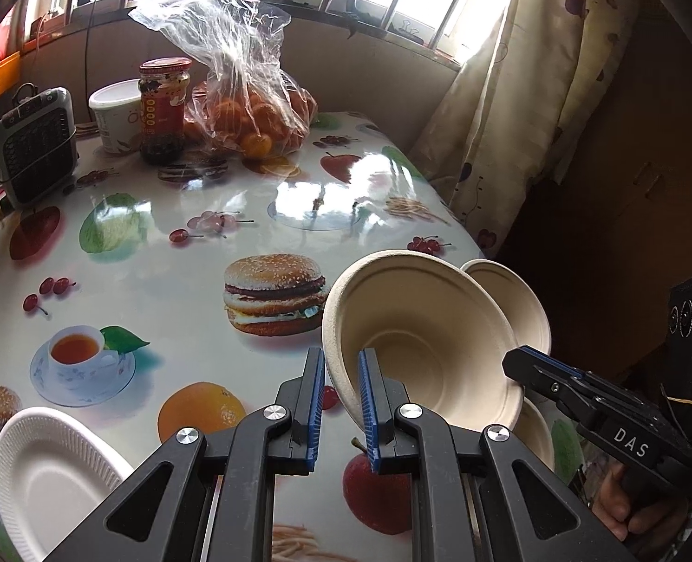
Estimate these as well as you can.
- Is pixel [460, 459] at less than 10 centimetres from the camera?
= yes
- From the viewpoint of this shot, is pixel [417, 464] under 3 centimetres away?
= no
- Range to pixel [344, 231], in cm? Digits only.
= 31.2
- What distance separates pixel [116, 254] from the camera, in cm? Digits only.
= 20.0
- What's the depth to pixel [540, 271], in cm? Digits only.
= 79.2
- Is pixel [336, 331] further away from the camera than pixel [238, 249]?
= no
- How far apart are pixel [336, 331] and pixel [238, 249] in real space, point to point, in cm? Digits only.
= 16.3
